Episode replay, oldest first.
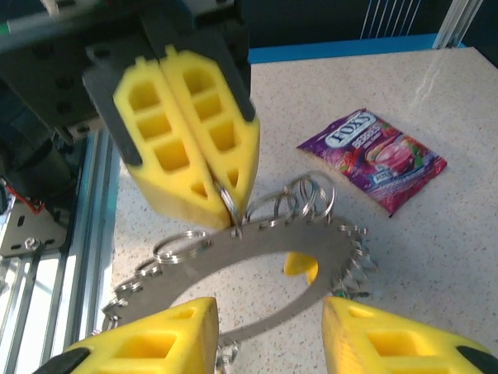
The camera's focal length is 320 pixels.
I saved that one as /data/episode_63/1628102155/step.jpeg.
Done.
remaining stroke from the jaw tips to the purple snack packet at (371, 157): 34.4 centimeters
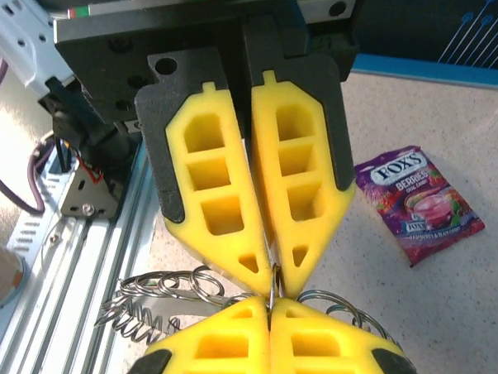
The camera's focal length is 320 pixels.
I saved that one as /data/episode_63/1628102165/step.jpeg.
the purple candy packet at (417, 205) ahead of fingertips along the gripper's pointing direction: 31.9 centimeters
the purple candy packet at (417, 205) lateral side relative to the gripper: right
